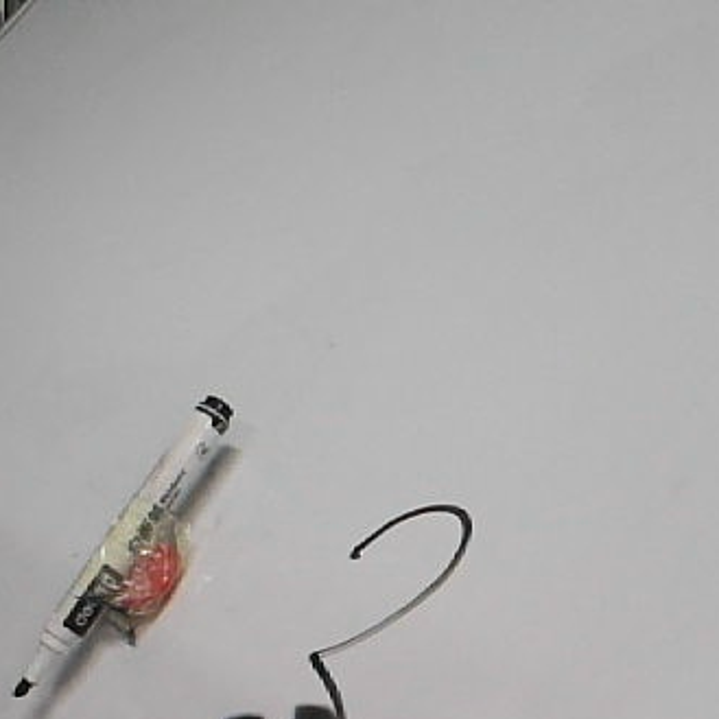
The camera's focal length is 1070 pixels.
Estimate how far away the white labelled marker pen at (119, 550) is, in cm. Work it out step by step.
Real size ≈ 13.6 cm
Edges: (19, 695), (223, 403)
Size in the image = √((223 - 19)² + (695 - 403)²) = 356 px
Distance from the camera = focal length · real size / size in the image = 1070 · 13.6 / 356 = 40.9 cm
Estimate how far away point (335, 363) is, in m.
0.438
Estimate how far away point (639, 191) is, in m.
0.392
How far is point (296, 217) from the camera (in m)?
0.514
